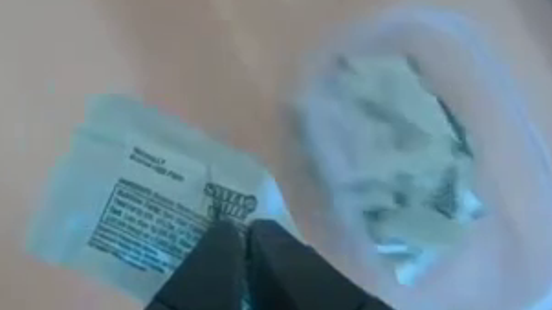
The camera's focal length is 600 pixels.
The distance from point x=446, y=63 to the packet at pixel x=134, y=204 is 25.4 cm.
In the comparison between the packet at pixel x=134, y=204 and the bin at pixel x=503, y=261, the closer to the camera is the packet.
The picture puts point x=446, y=63 at a depth of 32.3 cm.
The distance separating point x=501, y=153 and the bin at pixel x=503, y=261 is roughly 5.5 cm.
